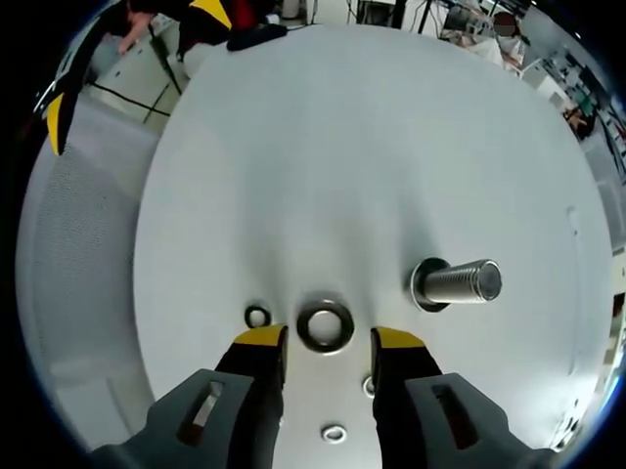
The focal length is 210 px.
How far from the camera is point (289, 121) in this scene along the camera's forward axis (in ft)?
0.527

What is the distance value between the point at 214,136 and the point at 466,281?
21.7 cm

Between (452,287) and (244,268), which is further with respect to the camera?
(244,268)

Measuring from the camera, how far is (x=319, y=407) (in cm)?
10.5

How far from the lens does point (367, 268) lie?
0.128 metres

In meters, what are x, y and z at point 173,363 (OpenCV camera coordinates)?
(-0.117, 0.100, 0.112)

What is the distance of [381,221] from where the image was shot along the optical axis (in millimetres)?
136

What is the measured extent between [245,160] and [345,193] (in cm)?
8.4

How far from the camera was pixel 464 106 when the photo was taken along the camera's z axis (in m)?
0.171

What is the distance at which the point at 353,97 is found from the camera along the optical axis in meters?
0.168

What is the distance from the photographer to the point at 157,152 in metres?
0.163

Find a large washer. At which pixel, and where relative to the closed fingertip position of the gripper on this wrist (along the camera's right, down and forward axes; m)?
(326, 325), offset (0.000, -0.008, -0.006)

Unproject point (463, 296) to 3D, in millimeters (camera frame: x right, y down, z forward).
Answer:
(60, 24, 70)

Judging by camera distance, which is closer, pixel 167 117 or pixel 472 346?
pixel 472 346

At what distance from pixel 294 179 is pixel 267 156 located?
0.032 m

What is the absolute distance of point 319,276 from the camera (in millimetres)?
128

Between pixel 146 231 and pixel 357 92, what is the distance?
24.4 centimetres

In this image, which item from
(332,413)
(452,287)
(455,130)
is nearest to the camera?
(452,287)
